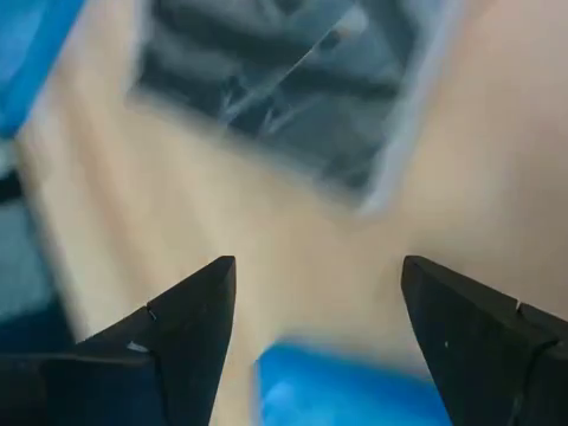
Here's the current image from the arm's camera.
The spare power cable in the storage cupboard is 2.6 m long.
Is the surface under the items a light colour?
Yes, it's a light tan or beige.
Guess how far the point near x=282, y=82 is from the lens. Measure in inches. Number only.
5.2
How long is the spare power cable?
The spare power cable is 2.6 m long.
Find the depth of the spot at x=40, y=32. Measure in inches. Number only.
9.1
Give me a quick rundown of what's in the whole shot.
Two black gripper fingers come in from the bottom corners over a light tan surface. There's a shiny dark grey item with a pale edge near the top, and bright blue items at the bottom and upper left. The view is blurry, with another dark item along the left edge.
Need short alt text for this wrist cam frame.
Blurry close-up of a robot gripper's two black fingers over a light tan surface with blue and dark grey items on it.
